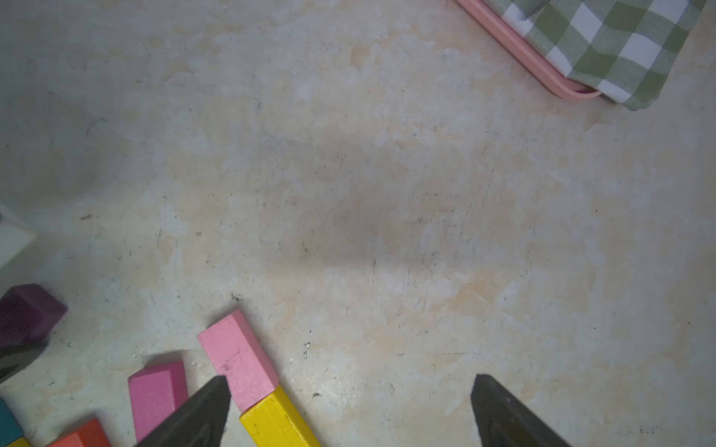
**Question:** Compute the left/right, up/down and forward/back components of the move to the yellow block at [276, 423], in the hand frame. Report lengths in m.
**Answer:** Left 0.054 m; down 0.100 m; forward 0.038 m.

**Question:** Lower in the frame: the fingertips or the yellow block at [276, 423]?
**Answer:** The yellow block at [276, 423].

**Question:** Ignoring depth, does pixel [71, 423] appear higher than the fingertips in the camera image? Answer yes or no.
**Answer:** No.

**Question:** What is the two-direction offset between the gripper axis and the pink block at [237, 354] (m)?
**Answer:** Left 0.081 m; down 0.059 m.

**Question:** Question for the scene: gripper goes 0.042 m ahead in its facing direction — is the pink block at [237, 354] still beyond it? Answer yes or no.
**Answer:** Yes.

